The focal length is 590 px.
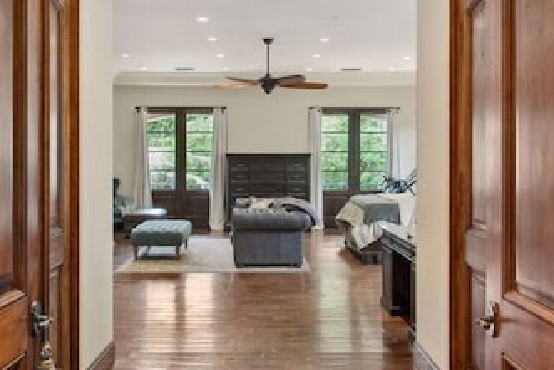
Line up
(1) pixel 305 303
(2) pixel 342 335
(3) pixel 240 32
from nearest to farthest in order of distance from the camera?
(2) pixel 342 335, (1) pixel 305 303, (3) pixel 240 32

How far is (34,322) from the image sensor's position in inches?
61.6

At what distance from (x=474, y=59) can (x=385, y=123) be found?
8.58 metres

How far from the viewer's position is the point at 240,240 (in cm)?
711

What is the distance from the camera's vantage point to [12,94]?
144 cm

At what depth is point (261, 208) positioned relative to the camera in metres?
8.21

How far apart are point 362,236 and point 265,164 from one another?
13.1 feet

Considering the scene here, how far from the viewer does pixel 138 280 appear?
20.7 feet

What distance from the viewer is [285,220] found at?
7.01 m

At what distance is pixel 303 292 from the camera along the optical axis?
5.86 m

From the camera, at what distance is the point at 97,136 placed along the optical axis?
3.41 m

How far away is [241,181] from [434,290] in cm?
798

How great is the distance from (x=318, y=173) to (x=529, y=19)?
389 inches

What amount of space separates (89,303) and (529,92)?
105 inches

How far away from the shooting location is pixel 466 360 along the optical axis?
3.16 m

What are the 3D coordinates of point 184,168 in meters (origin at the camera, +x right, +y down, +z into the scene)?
(-1.78, -0.33, 11.40)

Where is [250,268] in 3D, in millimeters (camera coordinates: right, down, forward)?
(-317, 974, 7008)

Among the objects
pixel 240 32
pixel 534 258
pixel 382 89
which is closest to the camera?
pixel 534 258

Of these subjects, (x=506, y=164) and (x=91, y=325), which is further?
(x=91, y=325)

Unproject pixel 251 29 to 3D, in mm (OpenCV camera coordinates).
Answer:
(-310, -1922, 7207)

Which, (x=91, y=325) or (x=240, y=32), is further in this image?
(x=240, y=32)

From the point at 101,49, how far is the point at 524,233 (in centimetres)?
272

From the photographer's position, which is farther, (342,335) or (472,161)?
(342,335)
